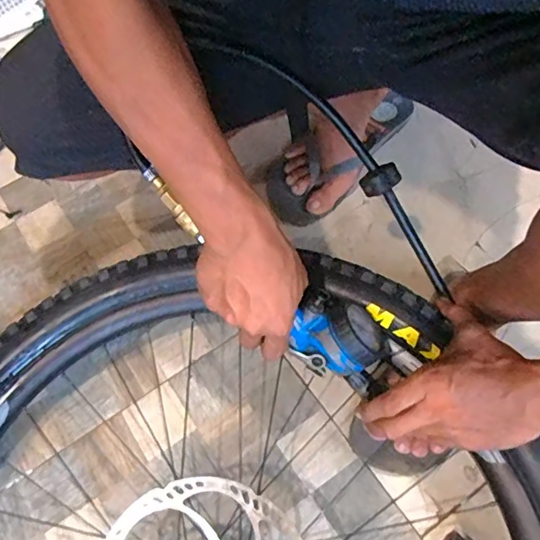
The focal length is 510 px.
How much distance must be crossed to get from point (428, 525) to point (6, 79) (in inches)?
23.89

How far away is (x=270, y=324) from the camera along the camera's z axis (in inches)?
17.46

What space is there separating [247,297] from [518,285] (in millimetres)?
238

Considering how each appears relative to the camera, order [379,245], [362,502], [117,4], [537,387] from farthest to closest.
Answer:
[379,245] → [362,502] → [537,387] → [117,4]

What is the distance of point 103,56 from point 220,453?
428 millimetres

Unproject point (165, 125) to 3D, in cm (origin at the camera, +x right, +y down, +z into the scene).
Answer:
(-7.7, -10.6, 37.2)

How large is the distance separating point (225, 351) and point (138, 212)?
0.248m

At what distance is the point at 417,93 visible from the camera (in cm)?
51.5

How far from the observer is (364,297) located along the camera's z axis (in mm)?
530

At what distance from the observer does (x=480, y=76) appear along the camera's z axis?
1.251 feet

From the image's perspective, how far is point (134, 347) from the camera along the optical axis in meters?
0.636

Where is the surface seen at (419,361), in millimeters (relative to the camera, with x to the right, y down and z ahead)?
(146, 91, 509)

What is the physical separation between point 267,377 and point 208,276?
226 millimetres

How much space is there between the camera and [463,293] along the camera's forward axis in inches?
21.54

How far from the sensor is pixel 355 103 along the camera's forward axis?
0.654 metres

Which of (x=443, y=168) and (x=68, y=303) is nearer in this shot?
(x=68, y=303)

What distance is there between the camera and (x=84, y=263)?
0.689m

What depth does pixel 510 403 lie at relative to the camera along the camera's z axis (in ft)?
1.428

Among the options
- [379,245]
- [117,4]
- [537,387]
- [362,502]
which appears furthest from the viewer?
[379,245]

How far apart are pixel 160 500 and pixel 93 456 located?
161mm

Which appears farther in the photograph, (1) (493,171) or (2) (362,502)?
(1) (493,171)

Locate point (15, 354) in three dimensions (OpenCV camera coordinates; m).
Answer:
(-0.281, 0.093, 0.545)

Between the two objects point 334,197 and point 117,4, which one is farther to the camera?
point 334,197
